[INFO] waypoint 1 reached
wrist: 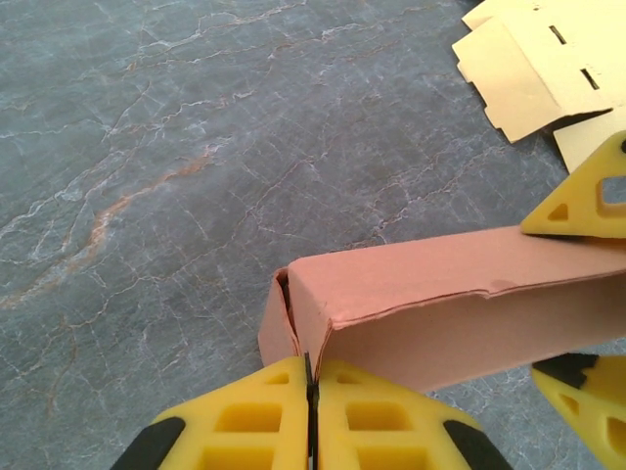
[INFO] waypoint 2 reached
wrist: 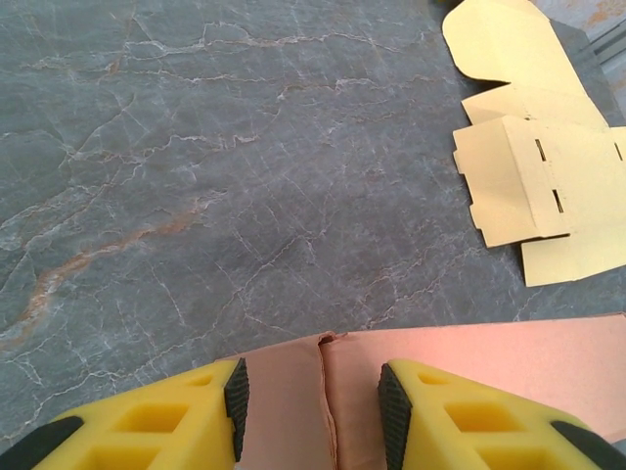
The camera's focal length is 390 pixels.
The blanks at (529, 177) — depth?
Approximately 29.6 cm

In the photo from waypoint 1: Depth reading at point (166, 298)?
Approximately 19.6 cm

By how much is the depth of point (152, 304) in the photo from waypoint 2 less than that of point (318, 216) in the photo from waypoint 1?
6.0 cm

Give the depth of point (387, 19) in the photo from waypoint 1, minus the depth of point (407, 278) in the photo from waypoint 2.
7.3 cm

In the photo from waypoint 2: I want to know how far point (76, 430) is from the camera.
Approximately 6.0 cm

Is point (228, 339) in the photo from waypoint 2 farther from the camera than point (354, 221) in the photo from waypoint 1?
No

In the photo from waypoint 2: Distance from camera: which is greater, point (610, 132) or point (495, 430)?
Point (610, 132)

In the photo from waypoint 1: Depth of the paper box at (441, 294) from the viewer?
Approximately 8.8 cm

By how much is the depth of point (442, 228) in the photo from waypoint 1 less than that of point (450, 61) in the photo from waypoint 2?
10.8 cm

